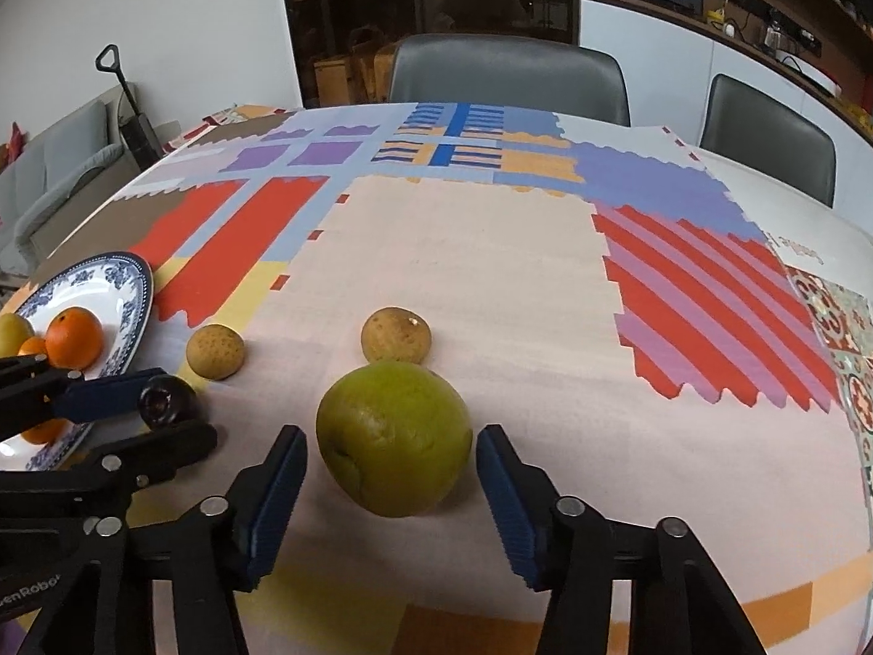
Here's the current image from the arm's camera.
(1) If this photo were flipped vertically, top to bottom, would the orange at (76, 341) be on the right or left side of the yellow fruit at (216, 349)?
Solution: left
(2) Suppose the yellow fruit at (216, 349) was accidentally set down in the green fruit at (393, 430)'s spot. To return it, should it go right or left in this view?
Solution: left
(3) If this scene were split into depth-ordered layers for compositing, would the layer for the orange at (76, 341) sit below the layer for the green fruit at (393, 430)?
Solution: yes
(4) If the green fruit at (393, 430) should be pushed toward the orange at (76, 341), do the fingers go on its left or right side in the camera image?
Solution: right
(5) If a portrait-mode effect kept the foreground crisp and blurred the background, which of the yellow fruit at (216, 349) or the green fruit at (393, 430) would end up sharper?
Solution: the green fruit
